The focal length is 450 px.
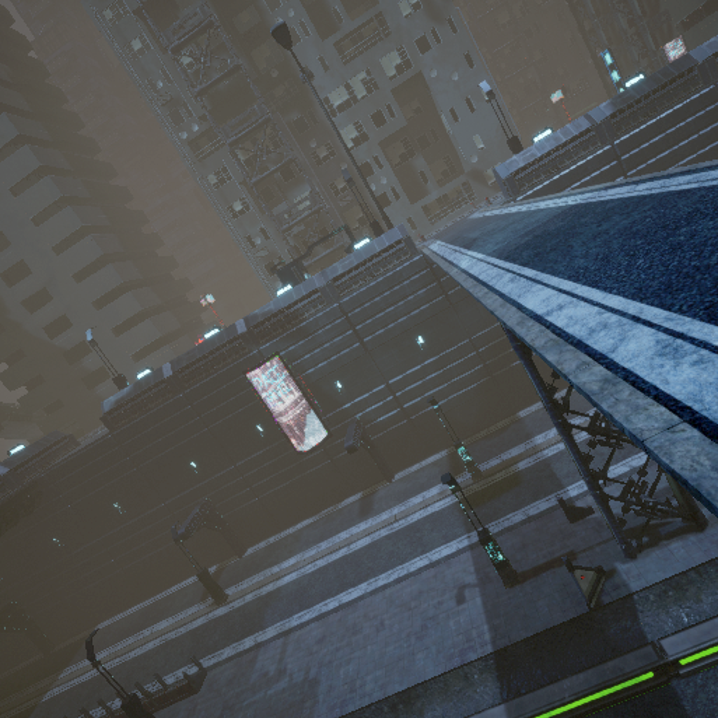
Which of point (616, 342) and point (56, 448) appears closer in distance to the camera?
point (616, 342)

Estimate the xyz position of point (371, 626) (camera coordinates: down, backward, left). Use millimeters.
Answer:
(11507, -20059, -628)

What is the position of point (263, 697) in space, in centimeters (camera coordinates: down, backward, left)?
(1432, -2010, 396)

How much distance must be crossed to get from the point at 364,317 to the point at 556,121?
4830 centimetres

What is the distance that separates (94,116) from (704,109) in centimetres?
7557

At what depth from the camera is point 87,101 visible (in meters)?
65.8

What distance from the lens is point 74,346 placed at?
1794 inches

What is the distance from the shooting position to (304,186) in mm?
37805

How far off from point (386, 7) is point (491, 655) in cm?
4311

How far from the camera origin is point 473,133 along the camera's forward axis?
121ft

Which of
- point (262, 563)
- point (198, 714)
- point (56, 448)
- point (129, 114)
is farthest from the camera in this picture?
point (129, 114)

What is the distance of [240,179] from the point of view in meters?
38.1

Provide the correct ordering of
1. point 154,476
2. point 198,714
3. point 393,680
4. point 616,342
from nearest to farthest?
point 616,342 < point 393,680 < point 198,714 < point 154,476

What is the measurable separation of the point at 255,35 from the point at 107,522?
39.3 meters

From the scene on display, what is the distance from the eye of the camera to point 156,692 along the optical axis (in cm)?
2306

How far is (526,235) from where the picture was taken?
11.4 m

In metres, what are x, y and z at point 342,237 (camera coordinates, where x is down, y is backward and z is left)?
(-10.49, -37.80, 1.32)

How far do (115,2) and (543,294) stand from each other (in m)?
47.2

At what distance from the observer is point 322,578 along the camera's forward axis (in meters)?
25.1

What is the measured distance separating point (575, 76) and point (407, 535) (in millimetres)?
62097

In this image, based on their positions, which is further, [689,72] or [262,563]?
[262,563]

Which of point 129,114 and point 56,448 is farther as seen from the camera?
point 129,114

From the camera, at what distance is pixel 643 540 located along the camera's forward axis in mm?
16026
